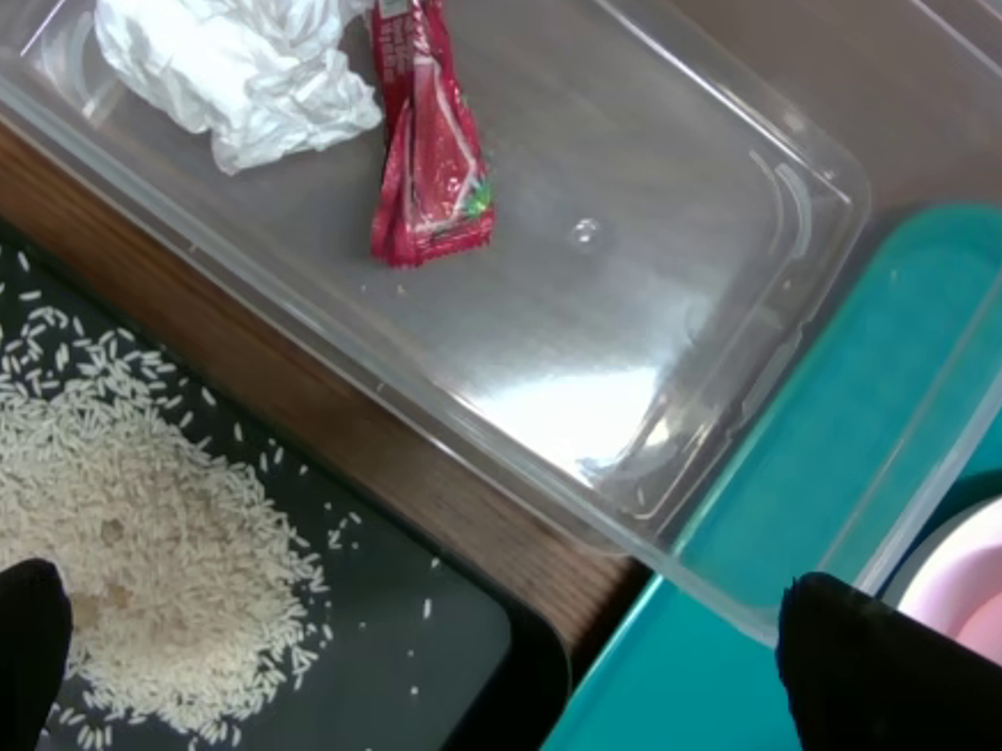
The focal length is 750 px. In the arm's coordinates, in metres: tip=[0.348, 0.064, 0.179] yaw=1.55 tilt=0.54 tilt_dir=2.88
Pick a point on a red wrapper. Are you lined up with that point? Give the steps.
Red wrapper: pixel (437, 212)
Spot straight below the gripper: (356, 464)
Error right in the image ≈ 0.025 m
Error up in the image ≈ 0.089 m
Image right, in the arm's axes = (cos(yaw), sin(yaw)) = (cos(1.55), sin(1.55)) = (0.021, 1.000)
Image up, in the arm's axes = (-sin(yaw), cos(yaw)) = (-1.000, 0.021)
Move = error right × image right + error up × image up = 0.025 × (0.021, 1.000) + 0.089 × (-1.000, 0.021) = (-0.088, 0.027) m
Target = tip + move = (0.348, 0.064) + (-0.088, 0.027) = (0.260, 0.091) m
Length of the move = √((-0.088)² + 0.027²) = 0.092 m
Lined up (within 0.02 m)? 0.092 ≥ 0.02, so no
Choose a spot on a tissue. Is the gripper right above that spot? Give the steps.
Tissue: pixel (219, 40)
Spot straight below the gripper: (356, 464)
Error right in the image ≈ -0.045 m
Error up in the image ≈ 0.130 m
Image right, in the arm's axes = (cos(yaw), sin(yaw)) = (cos(1.55), sin(1.55)) = (0.021, 1.000)
Image up, in the arm's axes = (-sin(yaw), cos(yaw)) = (-1.000, 0.021)
Move = error right × image right + error up × image up = -0.045 × (0.021, 1.000) + 0.130 × (-1.000, 0.021) = (-0.131, -0.042) m
Target = tip + move = (0.348, 0.064) + (-0.131, -0.042) = (0.217, 0.022) m
Length of the move = √((-0.131)² + (-0.042)²) = 0.138 m
Lined up (within 0.02 m)? 0.138 ≥ 0.02, so no
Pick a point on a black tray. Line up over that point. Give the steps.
Black tray: pixel (357, 706)
Spot straight below the gripper: (356, 464)
Error right in the image ≈ 0.001 m
Error up in the image ≈ -0.088 m
Image right, in the arm's axes = (cos(yaw), sin(yaw)) = (cos(1.55), sin(1.55)) = (0.021, 1.000)
Image up, in the arm's axes = (-sin(yaw), cos(yaw)) = (-1.000, 0.021)
Move = error right × image right + error up × image up = 0.001 × (0.021, 1.000) + (-0.088) × (-1.000, 0.021) = (0.088, -0.001) m
Target = tip + move = (0.348, 0.064) + (0.088, -0.001) = (0.436, 0.063) m
Length of the move = √(0.088² + (-0.001)²) = 0.088 m
Lined up before the move (within 0.02 m)? 0.088 ≥ 0.02, so no
